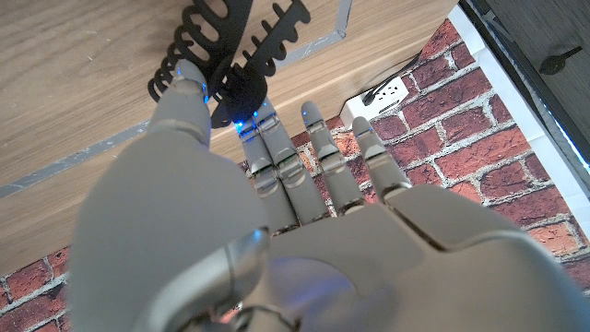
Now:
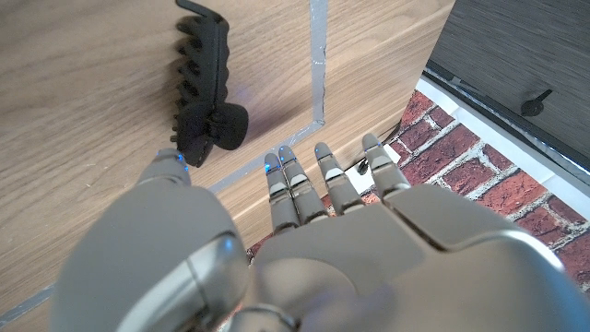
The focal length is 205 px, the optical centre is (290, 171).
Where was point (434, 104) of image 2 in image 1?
[460, 40]
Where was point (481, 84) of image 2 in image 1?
[515, 26]
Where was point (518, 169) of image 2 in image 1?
[514, 124]
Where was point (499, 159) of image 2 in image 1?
[501, 111]
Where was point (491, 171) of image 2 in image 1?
[489, 122]
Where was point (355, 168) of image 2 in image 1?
[360, 97]
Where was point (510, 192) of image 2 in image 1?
[497, 145]
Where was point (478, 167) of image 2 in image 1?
[479, 116]
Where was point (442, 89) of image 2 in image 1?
[472, 25]
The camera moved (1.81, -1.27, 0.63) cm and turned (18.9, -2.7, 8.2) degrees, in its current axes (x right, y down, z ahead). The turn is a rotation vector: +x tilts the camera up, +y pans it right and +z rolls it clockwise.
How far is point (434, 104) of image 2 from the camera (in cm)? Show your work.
Match in image 1: (460, 40)
Lens distortion: small, but non-square pixels can throw off triangulation
Depth by eye ≈ 54.3 cm
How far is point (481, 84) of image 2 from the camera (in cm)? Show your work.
Match in image 1: (515, 26)
Lens distortion: small, but non-square pixels can throw off triangulation
Depth by eye ≈ 130.0 cm
